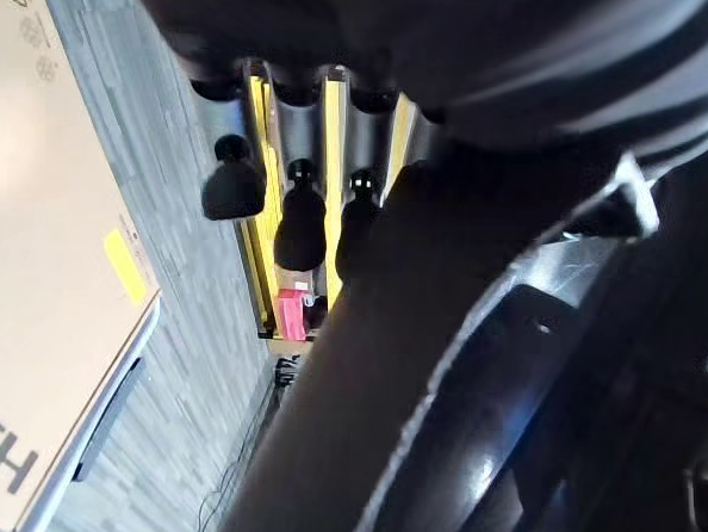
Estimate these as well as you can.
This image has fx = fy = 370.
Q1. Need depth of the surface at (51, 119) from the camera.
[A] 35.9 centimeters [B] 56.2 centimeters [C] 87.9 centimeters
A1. A

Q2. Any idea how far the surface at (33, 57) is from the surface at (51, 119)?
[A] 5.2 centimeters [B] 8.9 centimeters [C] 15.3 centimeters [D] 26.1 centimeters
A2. A

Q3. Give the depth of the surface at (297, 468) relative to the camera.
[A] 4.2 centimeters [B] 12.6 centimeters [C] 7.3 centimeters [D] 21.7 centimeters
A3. C

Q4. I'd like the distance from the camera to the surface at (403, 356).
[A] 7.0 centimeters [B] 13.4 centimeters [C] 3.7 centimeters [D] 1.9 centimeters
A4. A

